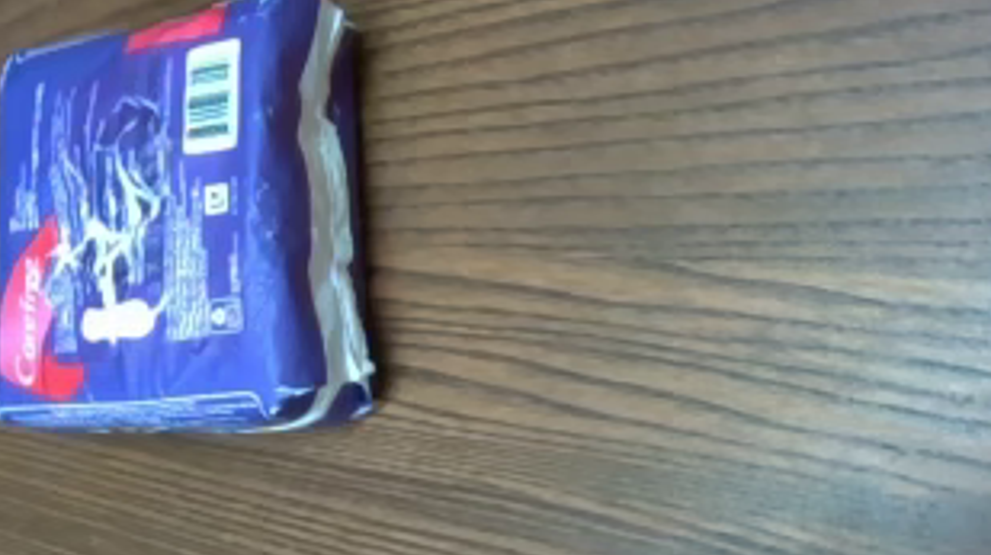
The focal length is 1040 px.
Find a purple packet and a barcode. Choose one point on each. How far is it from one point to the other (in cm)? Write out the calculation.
Purple packet: at (181, 152), depth ≈ 30.5 cm
Barcode: at (216, 59), depth ≈ 30.3 cm
Offset across the image ≈ 2.9 cm
Depth offset = 30.5 - 30.3 = 0.2 cm
Total distance = √(offset across the image² + depth offset²) = √(2.9² + 0.2²) = 2.9 cm
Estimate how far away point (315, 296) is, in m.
0.303
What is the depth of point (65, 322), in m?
0.326
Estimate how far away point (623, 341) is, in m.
0.299
